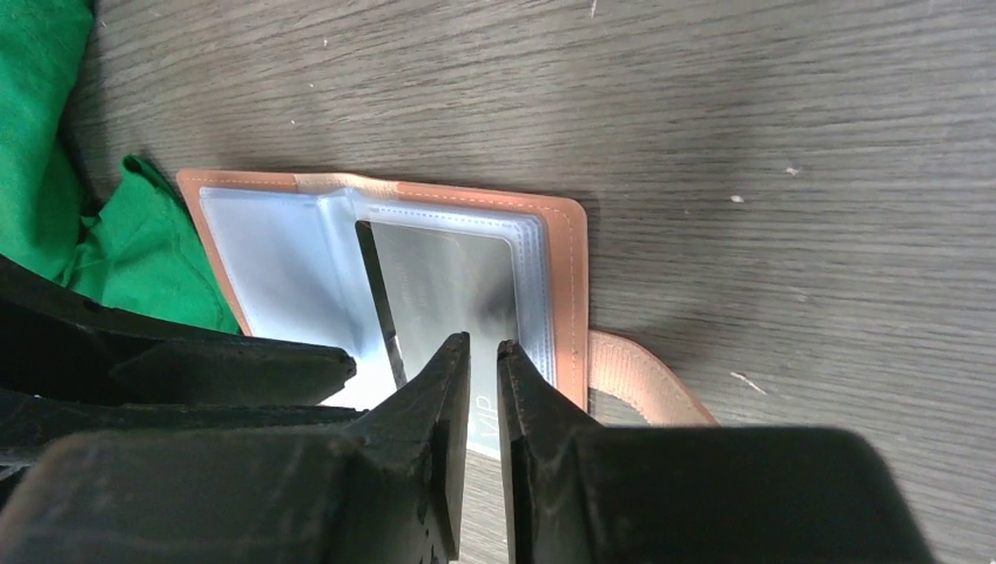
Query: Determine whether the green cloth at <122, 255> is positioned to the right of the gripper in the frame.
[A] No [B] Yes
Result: A
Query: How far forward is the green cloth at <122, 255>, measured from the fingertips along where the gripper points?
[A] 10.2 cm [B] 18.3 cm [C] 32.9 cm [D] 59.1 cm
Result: A
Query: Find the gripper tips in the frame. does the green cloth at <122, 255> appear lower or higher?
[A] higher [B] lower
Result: A
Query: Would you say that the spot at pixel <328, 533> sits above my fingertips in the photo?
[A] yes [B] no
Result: B
